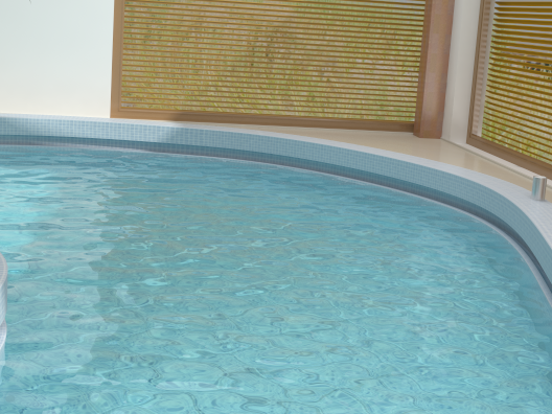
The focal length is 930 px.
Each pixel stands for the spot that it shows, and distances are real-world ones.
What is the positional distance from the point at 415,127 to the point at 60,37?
4.73m

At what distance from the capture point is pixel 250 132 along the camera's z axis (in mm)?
10929

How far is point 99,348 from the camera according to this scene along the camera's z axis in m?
4.80

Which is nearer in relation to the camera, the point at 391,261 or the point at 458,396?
the point at 458,396

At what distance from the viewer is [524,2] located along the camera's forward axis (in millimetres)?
10732

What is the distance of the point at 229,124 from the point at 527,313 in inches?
266

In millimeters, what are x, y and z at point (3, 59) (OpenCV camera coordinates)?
(-3360, -1827, 11440)

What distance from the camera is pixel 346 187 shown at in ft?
31.8

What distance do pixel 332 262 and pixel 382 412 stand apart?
253cm

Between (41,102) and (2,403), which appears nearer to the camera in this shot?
(2,403)

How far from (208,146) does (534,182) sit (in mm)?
4459

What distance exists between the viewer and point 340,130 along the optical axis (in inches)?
482

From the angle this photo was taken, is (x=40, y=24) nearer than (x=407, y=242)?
No

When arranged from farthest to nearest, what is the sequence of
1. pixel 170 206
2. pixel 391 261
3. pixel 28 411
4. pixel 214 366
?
1. pixel 170 206
2. pixel 391 261
3. pixel 214 366
4. pixel 28 411

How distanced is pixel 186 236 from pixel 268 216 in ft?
3.55

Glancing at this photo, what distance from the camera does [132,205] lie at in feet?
26.8

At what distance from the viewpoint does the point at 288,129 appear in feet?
39.7

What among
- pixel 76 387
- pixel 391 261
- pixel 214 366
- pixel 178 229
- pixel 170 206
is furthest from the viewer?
pixel 170 206

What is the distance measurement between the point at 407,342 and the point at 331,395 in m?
0.92

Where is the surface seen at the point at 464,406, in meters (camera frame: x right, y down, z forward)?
(0.89, 0.93, 4.38)

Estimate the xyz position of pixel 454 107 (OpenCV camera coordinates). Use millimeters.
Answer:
(2274, -1274, 11745)

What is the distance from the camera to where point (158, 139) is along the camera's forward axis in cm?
1102

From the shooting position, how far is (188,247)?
22.6 ft
